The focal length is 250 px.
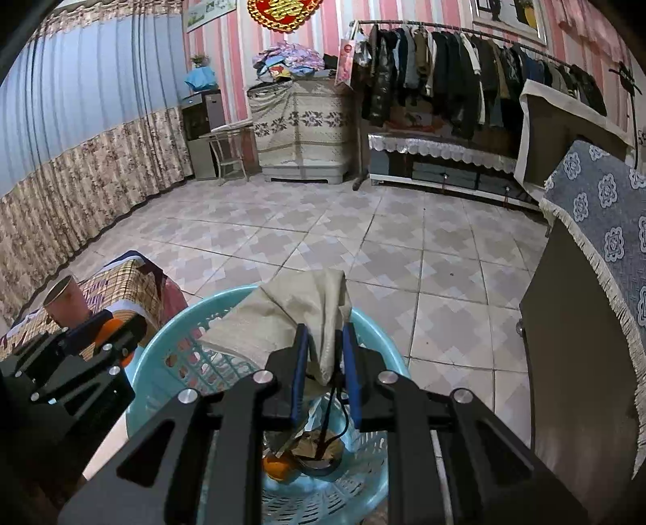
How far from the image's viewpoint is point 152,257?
1271 millimetres

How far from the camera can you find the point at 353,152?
1.908 metres

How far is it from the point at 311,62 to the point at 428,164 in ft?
3.806

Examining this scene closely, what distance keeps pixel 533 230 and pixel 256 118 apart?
2268 millimetres

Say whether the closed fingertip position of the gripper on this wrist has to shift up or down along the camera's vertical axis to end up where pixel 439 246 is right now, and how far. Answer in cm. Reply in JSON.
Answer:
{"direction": "up", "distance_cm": 12.9}

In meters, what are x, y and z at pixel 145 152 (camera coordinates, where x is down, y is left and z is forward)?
(-1.191, 1.883, 1.931)

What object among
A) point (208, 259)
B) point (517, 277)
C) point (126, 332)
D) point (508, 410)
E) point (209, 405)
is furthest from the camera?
point (208, 259)

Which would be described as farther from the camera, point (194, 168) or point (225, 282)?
point (194, 168)

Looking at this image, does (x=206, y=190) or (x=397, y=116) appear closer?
(x=397, y=116)

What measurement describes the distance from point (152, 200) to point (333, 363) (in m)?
2.947

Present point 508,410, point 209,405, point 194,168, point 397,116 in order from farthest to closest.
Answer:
1. point 194,168
2. point 397,116
3. point 508,410
4. point 209,405

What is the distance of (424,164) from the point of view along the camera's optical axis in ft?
5.277

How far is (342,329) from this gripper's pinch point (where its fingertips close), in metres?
0.009

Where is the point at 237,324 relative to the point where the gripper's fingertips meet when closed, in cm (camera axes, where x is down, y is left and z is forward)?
(0.1, 5.6, 1.8)

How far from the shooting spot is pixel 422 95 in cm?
128.3

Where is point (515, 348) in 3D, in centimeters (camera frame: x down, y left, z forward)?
(29.5, -67.5, 64.9)

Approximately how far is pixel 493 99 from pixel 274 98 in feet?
5.098

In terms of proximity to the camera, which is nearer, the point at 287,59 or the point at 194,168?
the point at 287,59

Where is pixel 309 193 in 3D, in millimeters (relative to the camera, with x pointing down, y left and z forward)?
(-526, 107, 1783)

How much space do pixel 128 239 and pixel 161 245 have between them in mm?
519

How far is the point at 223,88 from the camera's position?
2050 mm

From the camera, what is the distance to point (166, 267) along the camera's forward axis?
3.834ft

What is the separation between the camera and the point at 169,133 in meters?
2.103

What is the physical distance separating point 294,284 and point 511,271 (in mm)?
1229

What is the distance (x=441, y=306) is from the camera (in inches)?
33.55

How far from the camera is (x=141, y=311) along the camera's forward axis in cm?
29.6

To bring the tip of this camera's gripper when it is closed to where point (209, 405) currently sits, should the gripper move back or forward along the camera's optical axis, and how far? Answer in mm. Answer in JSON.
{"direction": "back", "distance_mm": 63}
